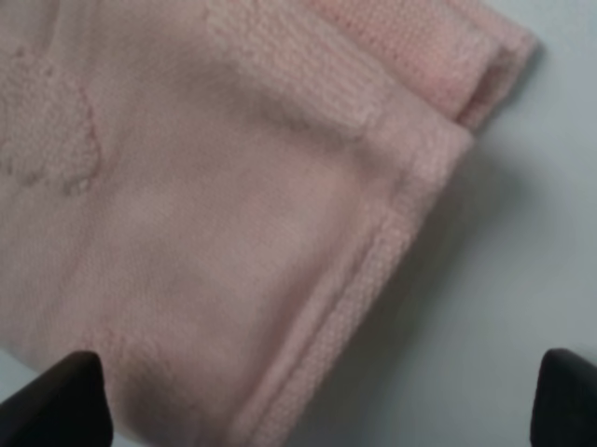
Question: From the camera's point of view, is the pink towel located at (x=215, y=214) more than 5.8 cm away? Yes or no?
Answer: yes

